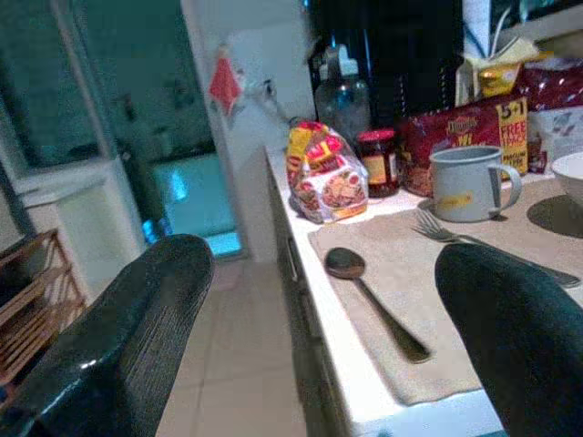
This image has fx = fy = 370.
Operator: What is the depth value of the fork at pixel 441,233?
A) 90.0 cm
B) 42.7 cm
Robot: B) 42.7 cm
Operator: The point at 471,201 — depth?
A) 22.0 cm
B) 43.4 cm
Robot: B) 43.4 cm
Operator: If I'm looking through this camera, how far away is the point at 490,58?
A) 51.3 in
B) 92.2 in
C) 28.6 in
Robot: C) 28.6 in
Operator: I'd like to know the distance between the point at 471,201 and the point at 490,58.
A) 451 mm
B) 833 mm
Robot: A) 451 mm
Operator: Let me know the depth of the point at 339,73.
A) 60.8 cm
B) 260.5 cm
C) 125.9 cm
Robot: A) 60.8 cm
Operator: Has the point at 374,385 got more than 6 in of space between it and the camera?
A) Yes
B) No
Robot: A) Yes
